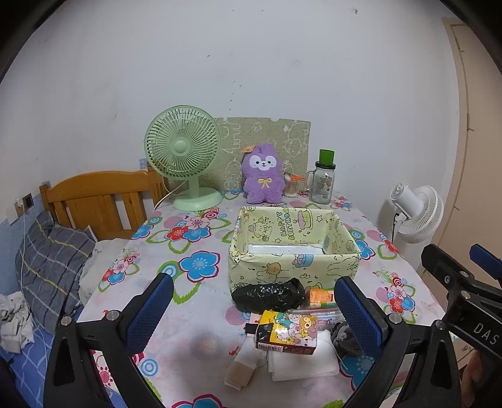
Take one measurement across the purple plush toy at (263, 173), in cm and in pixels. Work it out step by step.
True span ~ 13.9 cm
Endpoints: (243, 176), (283, 172)
Span in pixels = sqrt((283 - 243)**2 + (176 - 172)**2) = 40 px
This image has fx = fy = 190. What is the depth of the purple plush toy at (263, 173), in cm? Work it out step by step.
Depth = focal length * true span / span in pixels = 190 * 13.9 / 40 = 66.0 cm
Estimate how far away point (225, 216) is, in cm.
56.0
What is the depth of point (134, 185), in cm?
68.1
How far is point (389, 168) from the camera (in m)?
0.73
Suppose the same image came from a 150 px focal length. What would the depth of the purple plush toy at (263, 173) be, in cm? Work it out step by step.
Depth = focal length * true span / span in pixels = 150 * 13.9 / 40 = 52.1 cm
